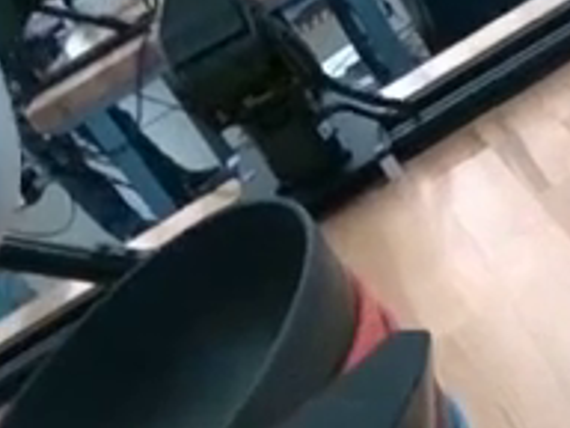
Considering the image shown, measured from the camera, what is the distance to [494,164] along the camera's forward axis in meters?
0.649

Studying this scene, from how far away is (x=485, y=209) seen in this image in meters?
0.601

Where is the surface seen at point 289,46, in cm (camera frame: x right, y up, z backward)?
(0.6, 12.3, -71.1)

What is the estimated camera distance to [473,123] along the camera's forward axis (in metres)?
0.730

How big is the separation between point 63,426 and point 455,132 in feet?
1.468

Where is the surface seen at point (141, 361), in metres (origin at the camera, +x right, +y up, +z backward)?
(-0.051, -0.054, -0.370)

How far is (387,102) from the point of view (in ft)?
2.468

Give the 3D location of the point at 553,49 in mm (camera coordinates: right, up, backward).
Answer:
(209, 129, -717)

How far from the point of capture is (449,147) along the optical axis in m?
0.718

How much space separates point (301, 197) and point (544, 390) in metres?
0.333

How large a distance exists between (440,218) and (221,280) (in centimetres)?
29.7

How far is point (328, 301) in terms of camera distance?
0.896 feet

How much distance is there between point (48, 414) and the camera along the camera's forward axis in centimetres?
36.2

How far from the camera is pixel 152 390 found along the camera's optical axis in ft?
1.206

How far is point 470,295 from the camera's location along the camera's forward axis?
528 millimetres

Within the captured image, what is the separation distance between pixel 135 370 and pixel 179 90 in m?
0.355
